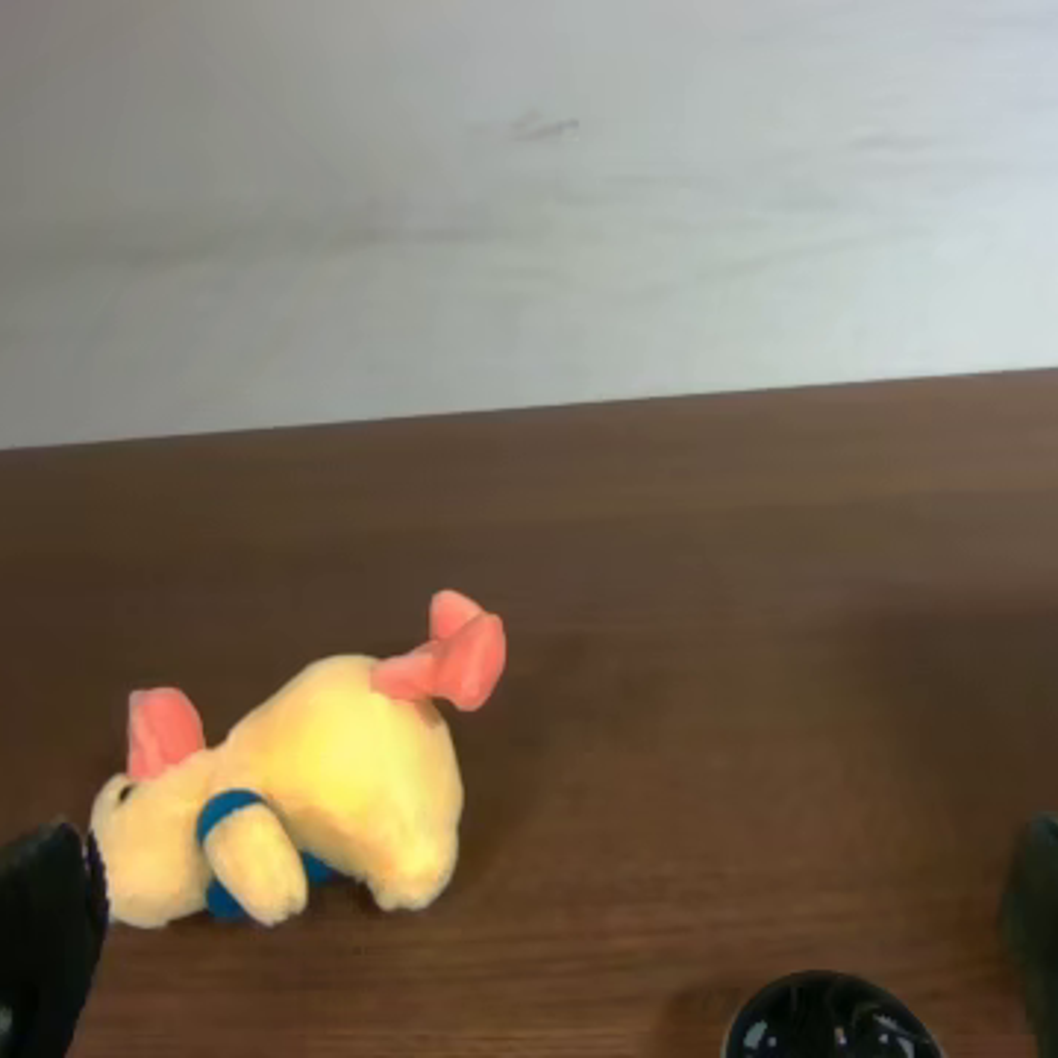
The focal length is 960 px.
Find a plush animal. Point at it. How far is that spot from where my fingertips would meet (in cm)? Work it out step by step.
Where the fingertips would meet: pixel (550, 869), depth: about 9.5 cm
Plush animal: pixel (324, 794), depth: about 28.3 cm
Forward = object depth - fingertip depth = 28.3 - 9.5 = 18.8 cm
Right of the fingertips: about -6.9 cm
Down from the fingertips: about 4.4 cm
Straight-line distance = sqrt(forward^2 + right^2 + down^2) = sqrt(18.8^2 + (-6.9)^2 + 4.4^2) = 20.5 cm
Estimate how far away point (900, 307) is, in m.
0.584
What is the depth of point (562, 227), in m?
0.568
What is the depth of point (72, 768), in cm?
36.7
